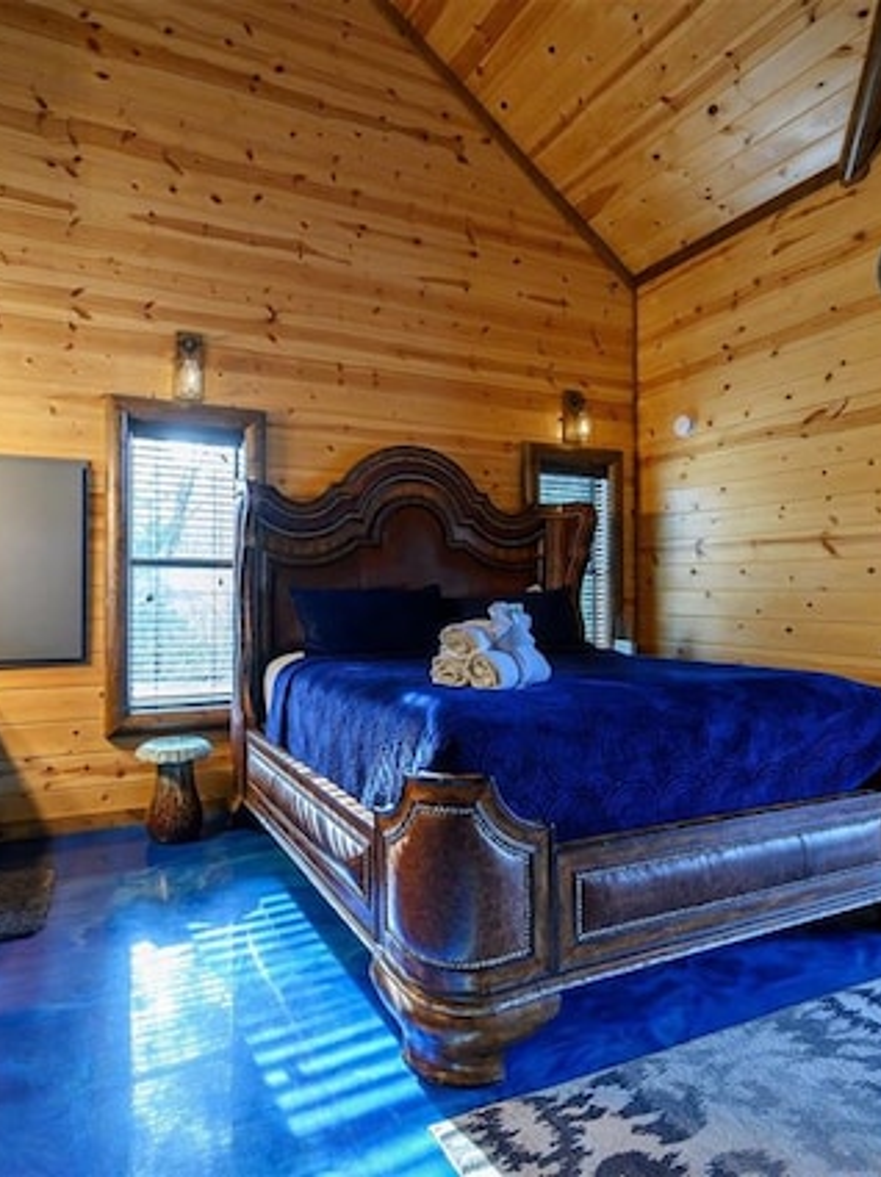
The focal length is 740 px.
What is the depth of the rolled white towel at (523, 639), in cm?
269.9
